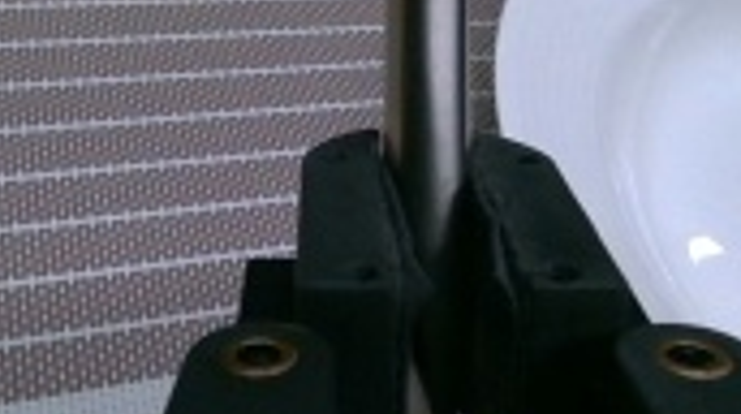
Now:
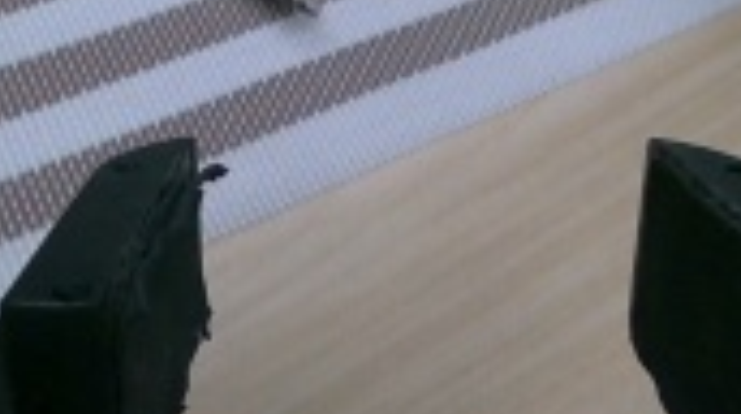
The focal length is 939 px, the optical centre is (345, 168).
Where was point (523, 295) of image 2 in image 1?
out of view
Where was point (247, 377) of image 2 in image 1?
out of view
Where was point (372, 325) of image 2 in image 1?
out of view
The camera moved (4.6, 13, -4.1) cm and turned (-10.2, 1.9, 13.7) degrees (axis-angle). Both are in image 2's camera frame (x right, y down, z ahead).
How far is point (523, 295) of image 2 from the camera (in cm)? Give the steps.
Match in image 1: out of view, so can't triangulate
Estimated depth: about 16.8 cm
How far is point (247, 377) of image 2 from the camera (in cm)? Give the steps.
Match in image 1: out of view, so can't triangulate
Estimated depth: about 15.4 cm
